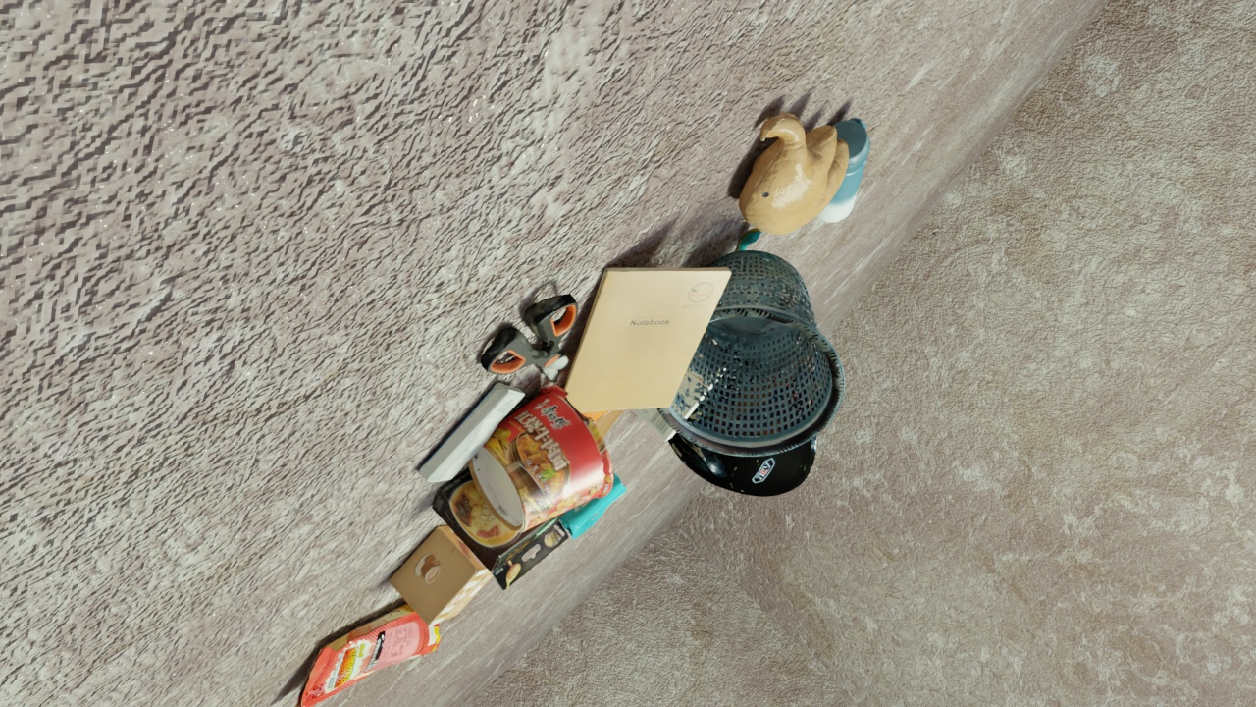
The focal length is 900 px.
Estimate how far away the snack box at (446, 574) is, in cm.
111.8
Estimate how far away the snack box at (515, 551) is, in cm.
101.9
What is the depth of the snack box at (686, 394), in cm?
138.1
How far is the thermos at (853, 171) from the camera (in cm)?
121.8
